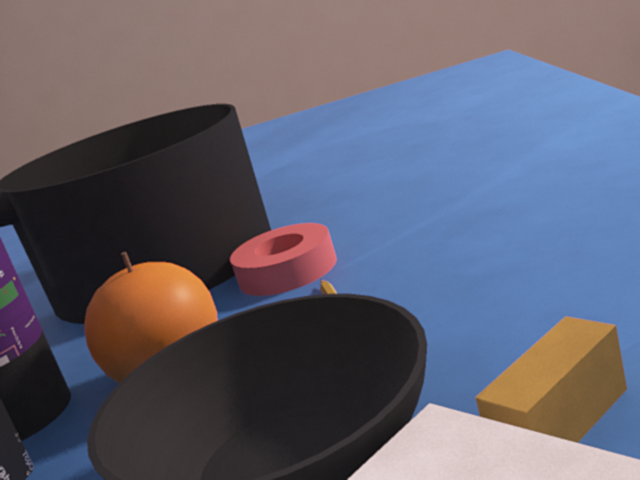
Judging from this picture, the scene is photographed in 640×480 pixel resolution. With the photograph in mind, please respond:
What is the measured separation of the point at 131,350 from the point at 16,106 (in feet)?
9.81

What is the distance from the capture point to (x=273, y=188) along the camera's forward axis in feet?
2.27

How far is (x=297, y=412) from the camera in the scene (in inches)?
13.18

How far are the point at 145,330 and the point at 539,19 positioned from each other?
269.3 centimetres

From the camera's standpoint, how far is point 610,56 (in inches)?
110.63

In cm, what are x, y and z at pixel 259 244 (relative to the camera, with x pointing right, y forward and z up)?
(-3.9, 50.4, -0.3)

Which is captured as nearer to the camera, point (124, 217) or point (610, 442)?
point (610, 442)

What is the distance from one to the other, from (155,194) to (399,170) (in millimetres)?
228

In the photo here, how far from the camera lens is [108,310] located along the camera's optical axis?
14.69 inches

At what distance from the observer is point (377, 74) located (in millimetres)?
2912

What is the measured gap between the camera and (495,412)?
263 mm

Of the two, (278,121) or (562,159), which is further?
(278,121)

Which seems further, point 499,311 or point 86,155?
point 86,155

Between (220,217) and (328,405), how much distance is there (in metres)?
0.20

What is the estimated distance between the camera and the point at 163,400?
33.1 cm

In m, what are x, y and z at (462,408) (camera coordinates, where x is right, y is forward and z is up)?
(0.056, 0.312, -0.066)

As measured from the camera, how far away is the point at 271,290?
0.47 metres
